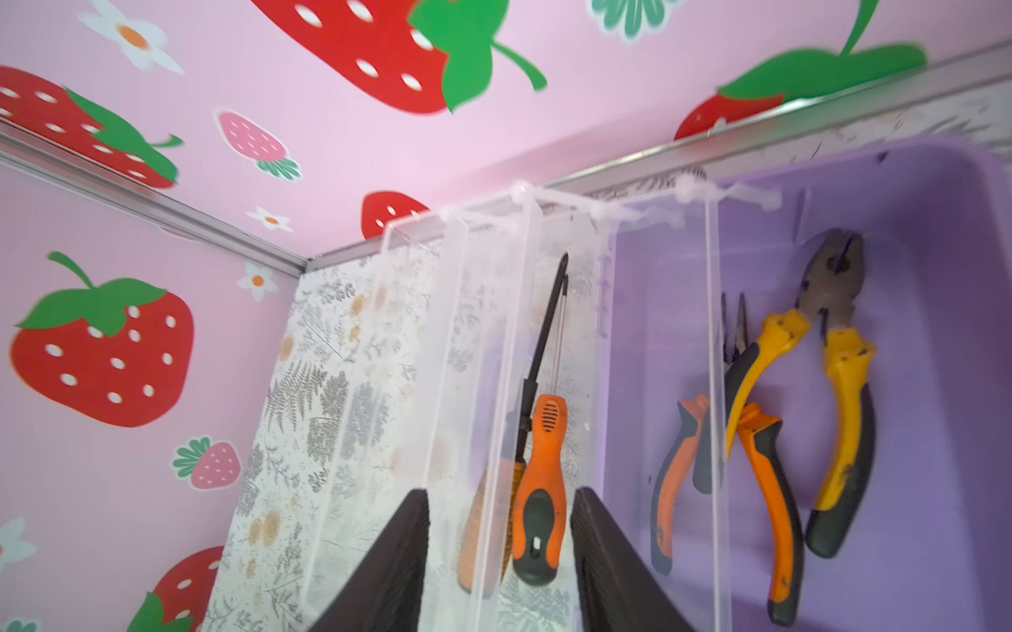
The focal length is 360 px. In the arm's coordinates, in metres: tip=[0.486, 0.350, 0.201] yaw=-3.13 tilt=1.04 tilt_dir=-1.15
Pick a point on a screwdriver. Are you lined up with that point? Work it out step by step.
Screwdriver: at (539, 505)
Where the gripper would land if lowered straight down: (651, 497)
Error right in the image ~ -0.032 m
Error up in the image ~ -0.003 m
Image right, in the arm's axes = (cos(yaw), sin(yaw)) = (cos(-3.13), sin(-3.13)) = (-1.000, -0.012)
Image up, in the arm's axes = (-sin(yaw), cos(yaw)) = (0.012, -1.000)
Move = error right * image right + error up * image up = -0.032 * (-1.000, -0.012) + (-0.003) * (0.012, -1.000) = (0.032, 0.003) m
Target = tip + move = (0.486, 0.350) + (0.032, 0.003) = (0.518, 0.353) m
Distance to move = sqrt(0.032**2 + 0.003**2) = 0.032 m
Lined up (within 0.02 m)? 0.032 >= 0.02, so no
